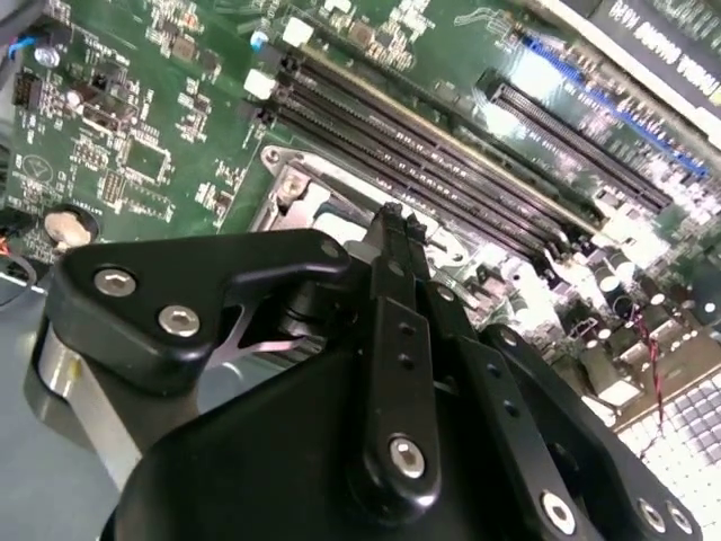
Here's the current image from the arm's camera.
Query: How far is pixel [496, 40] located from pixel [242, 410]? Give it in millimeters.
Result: That's roughly 149 millimeters.
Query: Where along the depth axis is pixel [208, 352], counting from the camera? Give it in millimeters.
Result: Roughly 71 millimeters.
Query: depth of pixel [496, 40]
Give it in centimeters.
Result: Its depth is about 15.5 centimeters.
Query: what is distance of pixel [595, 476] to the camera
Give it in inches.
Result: Around 3.3 inches.
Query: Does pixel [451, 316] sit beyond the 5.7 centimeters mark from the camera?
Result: yes
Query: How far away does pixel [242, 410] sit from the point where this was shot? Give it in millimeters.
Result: Pixel [242, 410] sits about 66 millimeters away.
